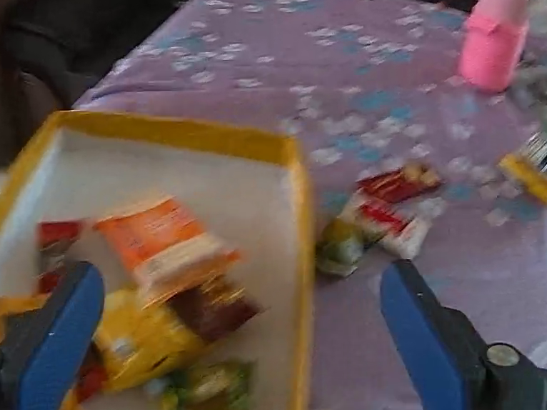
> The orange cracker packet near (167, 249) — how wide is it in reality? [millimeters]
59 millimeters
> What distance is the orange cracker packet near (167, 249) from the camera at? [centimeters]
27.0 centimeters
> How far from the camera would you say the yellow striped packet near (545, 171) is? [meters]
0.351 meters
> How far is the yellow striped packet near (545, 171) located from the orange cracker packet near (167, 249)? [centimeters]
35.2 centimeters
